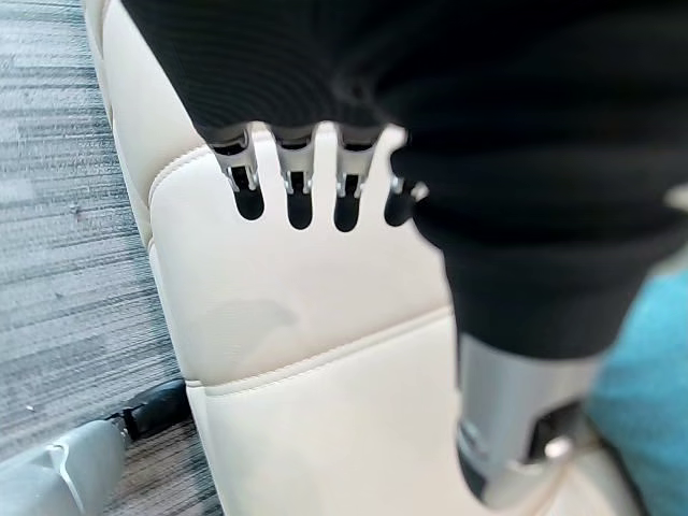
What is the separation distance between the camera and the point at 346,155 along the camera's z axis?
5.38 inches

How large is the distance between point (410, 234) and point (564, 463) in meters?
0.242

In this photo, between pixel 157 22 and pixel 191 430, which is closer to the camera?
pixel 157 22

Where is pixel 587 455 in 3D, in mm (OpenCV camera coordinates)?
(213, 160, 304)

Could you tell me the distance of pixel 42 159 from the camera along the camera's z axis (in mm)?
538

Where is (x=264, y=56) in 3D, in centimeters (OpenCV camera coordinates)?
(-1.7, -4.3, 6.5)

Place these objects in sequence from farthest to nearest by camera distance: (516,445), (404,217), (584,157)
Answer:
(404,217) > (516,445) > (584,157)

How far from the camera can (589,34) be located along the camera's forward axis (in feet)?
0.131

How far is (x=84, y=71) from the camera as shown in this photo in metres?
0.589

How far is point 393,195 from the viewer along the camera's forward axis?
0.152 meters

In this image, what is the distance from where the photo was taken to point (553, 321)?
2.24 inches

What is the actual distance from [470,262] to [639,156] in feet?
0.087

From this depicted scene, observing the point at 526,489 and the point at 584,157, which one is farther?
the point at 526,489

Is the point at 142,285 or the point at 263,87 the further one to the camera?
the point at 142,285

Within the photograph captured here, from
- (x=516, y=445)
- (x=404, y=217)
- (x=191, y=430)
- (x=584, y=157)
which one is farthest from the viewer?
(x=191, y=430)

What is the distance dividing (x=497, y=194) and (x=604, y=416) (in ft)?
1.155

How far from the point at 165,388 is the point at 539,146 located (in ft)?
1.991

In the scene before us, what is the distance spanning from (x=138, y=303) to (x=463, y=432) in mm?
596

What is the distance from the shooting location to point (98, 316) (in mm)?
521

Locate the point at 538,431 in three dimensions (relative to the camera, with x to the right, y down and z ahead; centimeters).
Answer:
(3.7, 3.1, 6.8)

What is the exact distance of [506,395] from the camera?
6.6 cm

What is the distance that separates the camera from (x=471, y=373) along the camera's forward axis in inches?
2.78

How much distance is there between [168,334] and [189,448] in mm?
183
